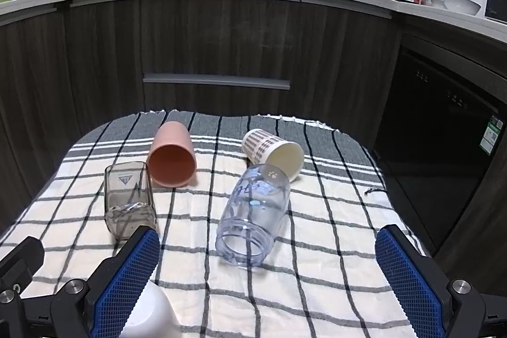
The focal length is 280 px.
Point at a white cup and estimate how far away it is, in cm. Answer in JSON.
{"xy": [262, 146], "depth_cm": 41.5}
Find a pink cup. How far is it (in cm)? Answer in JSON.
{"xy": [172, 156], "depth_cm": 41.2}
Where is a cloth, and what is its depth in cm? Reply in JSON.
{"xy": [309, 337], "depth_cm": 22.2}
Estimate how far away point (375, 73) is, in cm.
102.8
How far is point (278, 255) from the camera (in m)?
0.314
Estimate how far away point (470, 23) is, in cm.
49.2
